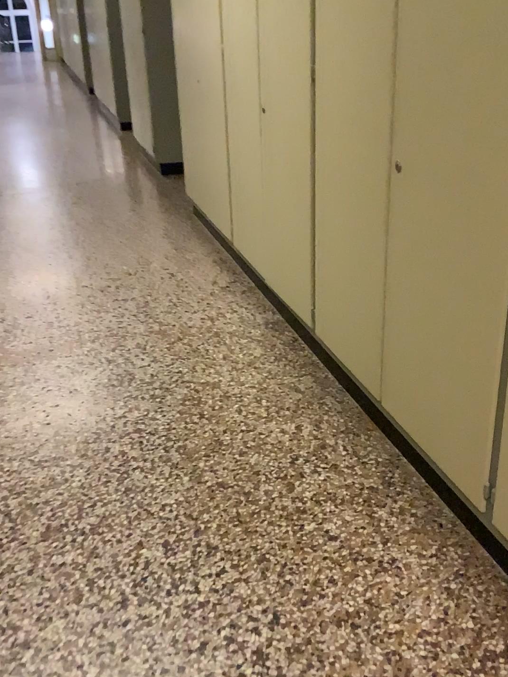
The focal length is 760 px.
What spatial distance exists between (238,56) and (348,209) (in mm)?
1387

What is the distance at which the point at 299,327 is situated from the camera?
3.40 meters

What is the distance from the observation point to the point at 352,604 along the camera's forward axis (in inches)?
75.0

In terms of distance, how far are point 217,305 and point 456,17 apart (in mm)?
2220

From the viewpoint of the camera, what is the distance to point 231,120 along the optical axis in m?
3.82

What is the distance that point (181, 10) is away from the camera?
187 inches

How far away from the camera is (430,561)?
2028mm

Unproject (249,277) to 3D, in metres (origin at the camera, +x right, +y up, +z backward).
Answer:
(-0.03, 0.33, -4.10)

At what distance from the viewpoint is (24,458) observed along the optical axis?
2.61 metres

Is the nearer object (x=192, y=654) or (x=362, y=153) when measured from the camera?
(x=192, y=654)

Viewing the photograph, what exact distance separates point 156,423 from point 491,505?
130cm

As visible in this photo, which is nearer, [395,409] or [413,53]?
[413,53]

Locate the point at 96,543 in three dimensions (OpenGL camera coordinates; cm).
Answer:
(-45, -59, -217)

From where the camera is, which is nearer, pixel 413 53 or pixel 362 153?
pixel 413 53

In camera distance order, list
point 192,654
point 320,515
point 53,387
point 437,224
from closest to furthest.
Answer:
1. point 192,654
2. point 437,224
3. point 320,515
4. point 53,387

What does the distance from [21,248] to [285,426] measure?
2592 mm

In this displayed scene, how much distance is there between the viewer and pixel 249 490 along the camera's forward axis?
7.79 ft

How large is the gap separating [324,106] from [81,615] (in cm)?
179

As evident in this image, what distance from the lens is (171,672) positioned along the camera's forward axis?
5.73ft

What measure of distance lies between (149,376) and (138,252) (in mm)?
1600

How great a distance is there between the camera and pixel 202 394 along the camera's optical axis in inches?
117

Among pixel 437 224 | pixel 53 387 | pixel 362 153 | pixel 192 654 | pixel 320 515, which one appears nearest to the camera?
pixel 192 654

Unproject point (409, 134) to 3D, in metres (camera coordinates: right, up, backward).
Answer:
(0.43, 0.56, -2.06)
